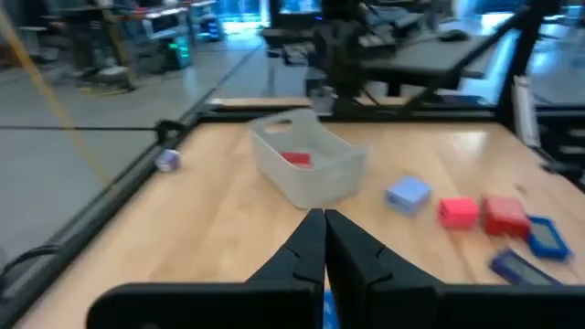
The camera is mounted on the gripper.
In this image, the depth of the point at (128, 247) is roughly 0.4 metres.
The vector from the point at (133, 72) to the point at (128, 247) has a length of 4.4 metres.
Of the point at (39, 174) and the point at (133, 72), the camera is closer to the point at (39, 174).
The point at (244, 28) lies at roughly 5.0 metres from the camera.
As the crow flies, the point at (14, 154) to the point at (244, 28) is 3.7 metres.
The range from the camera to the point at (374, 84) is 1.0 metres.
